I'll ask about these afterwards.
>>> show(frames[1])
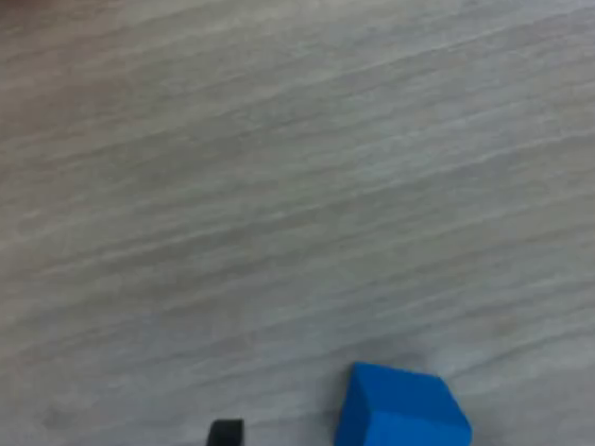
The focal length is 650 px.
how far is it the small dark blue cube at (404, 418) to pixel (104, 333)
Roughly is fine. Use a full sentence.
In the real scene, the small dark blue cube at (404, 418) and pixel (104, 333) are separated by 3in, point to point.
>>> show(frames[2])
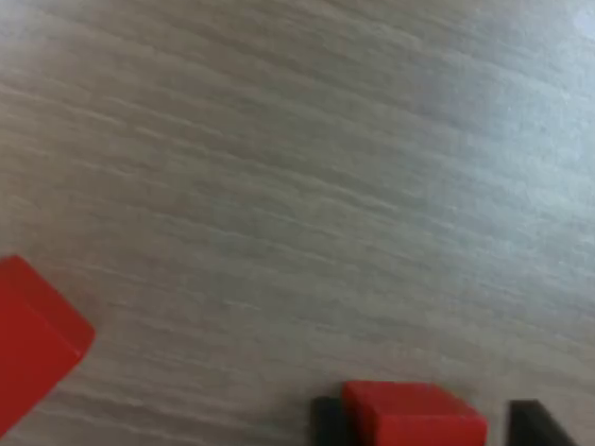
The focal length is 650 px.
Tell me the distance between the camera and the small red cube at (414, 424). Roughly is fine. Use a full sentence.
The camera is separated from the small red cube at (414, 424) by 5in.
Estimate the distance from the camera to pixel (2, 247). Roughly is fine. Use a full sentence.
Along the camera's viewing axis, pixel (2, 247) is 6in out.
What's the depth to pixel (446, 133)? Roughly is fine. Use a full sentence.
The distance from the camera to pixel (446, 133) is 7in.
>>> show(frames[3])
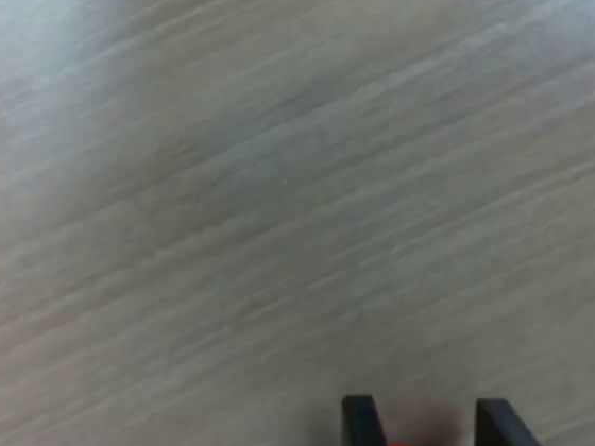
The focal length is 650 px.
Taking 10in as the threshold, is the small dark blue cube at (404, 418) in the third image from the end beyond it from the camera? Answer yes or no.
no
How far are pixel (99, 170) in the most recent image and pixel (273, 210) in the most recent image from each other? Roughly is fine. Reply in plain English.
Straight-line distance, pixel (99, 170) in the most recent image to pixel (273, 210) in the most recent image: 2in.
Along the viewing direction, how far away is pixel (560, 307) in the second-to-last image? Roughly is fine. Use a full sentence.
Judging by eye, pixel (560, 307) in the second-to-last image is 7in from the camera.
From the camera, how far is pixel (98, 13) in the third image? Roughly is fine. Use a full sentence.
Pixel (98, 13) in the third image appears at a camera distance of 7in.
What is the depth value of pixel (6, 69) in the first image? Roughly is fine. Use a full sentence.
Pixel (6, 69) in the first image is at a depth of 6in.
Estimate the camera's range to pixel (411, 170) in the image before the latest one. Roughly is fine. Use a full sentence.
From the lens, pixel (411, 170) in the image before the latest one is about 6in away.
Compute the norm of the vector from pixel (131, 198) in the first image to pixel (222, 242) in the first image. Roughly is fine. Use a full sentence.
Pixel (222, 242) in the first image lies at a distance from pixel (131, 198) in the first image of about 1in.
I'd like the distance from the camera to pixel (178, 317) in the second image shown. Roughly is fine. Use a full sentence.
Pixel (178, 317) in the second image shown appears at a camera distance of 6in.
